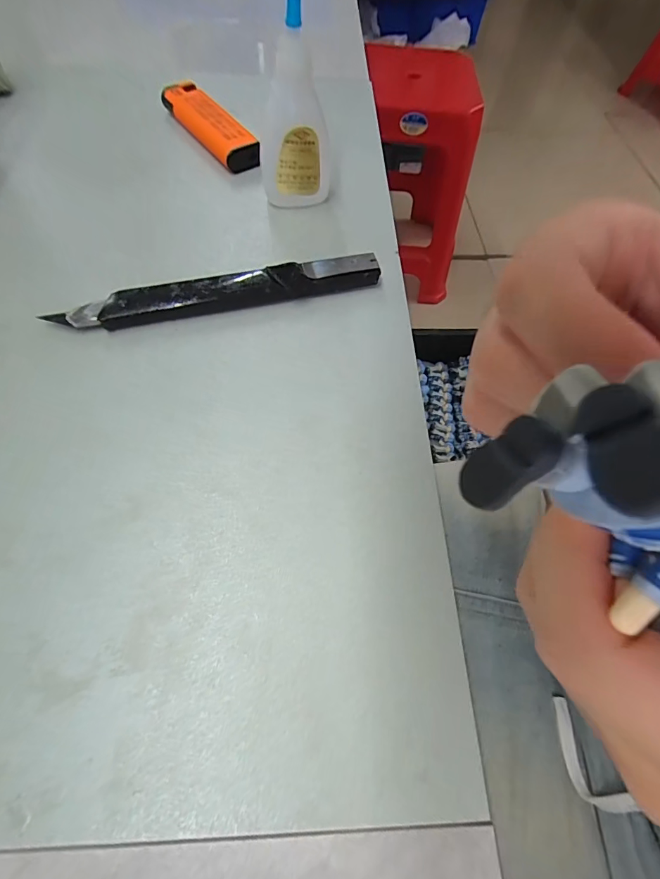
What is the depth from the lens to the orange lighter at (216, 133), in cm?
24.1
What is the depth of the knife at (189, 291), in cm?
18.2
